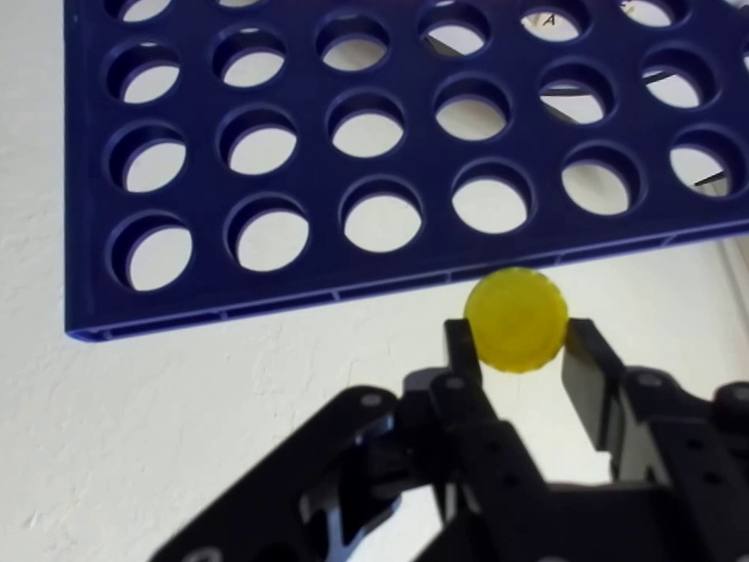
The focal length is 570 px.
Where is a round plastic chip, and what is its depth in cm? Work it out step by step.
Position in the image: (513, 309)
Edge pixels: (501, 270), (536, 368)
Apparent span = sqrt((536 - 501)**2 + (368 - 270)**2) = 104 px
Physical span ~ 2.9 cm
Distance = focal length * physical span / apparent span = 570 * 2.9 / 104 = 15.9 cm
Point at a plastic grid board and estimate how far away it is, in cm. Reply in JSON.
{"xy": [212, 200], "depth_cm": 17.6}
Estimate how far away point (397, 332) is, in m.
0.41
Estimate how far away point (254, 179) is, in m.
0.18
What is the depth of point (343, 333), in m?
0.37
